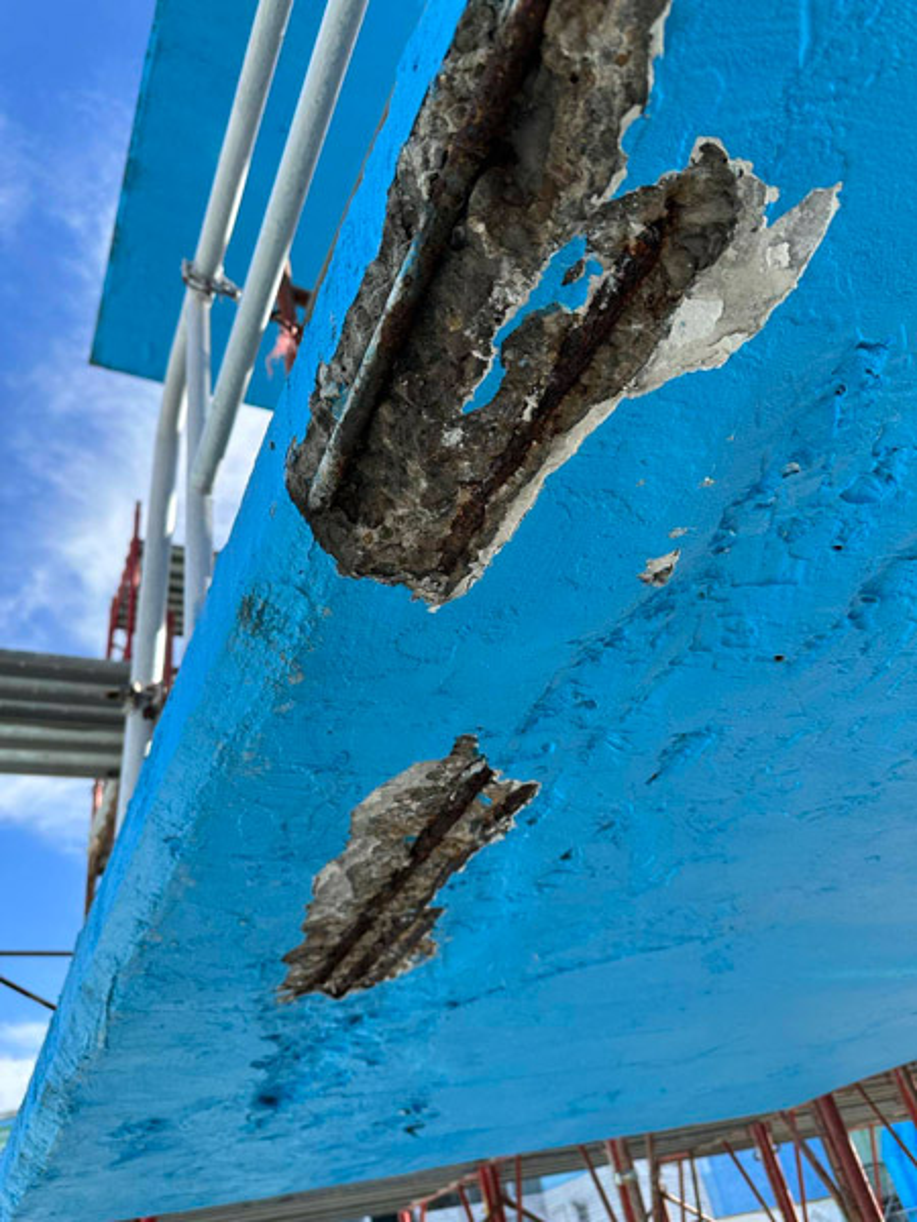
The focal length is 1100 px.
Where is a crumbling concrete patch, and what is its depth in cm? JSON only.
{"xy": [400, 870], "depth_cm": 93.5}
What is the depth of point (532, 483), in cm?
65.5
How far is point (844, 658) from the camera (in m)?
0.79
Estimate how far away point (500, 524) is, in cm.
67.0
